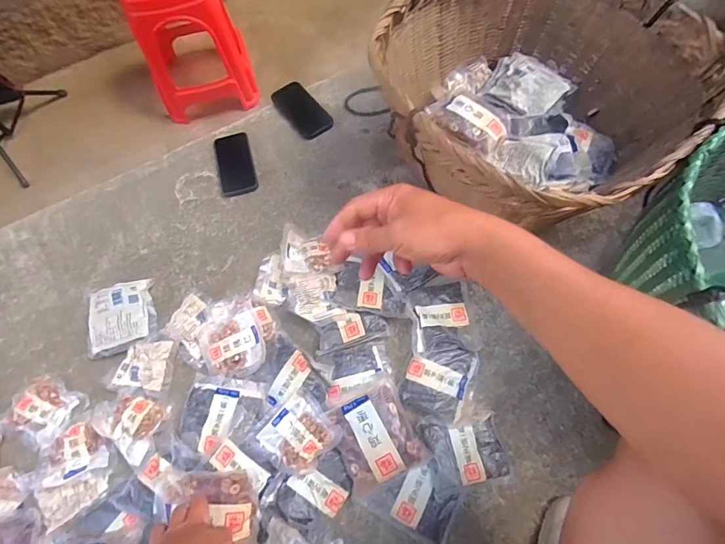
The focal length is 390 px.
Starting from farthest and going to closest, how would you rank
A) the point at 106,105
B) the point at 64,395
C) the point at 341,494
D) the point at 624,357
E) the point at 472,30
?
1. the point at 106,105
2. the point at 472,30
3. the point at 64,395
4. the point at 341,494
5. the point at 624,357

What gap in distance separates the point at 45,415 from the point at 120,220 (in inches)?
15.29

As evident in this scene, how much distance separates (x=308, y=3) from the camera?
1.658 metres

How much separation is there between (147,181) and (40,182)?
2.746ft

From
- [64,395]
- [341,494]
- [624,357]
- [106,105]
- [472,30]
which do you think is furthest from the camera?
[106,105]

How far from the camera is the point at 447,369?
2.286 ft

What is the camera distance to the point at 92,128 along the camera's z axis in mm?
1467

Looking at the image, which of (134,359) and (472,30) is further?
(472,30)

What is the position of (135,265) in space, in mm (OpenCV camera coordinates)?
(-460, -14, 796)

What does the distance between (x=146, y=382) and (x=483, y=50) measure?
0.935 metres

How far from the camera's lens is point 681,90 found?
0.642 metres

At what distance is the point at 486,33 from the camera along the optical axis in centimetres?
80.7

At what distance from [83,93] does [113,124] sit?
10.53 inches

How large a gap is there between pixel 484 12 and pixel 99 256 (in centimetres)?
90.9

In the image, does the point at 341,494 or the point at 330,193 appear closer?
the point at 341,494

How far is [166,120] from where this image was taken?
1.497 metres

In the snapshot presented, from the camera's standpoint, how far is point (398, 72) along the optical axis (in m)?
0.728

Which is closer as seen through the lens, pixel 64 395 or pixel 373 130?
pixel 64 395

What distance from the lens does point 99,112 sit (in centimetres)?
151.1

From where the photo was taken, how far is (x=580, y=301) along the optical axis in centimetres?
28.5

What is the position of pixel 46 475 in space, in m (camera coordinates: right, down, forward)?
(-0.507, 0.326, 0.631)

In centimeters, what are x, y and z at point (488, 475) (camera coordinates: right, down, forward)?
(20.8, 33.4, 64.7)

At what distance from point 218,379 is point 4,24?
1.598 meters
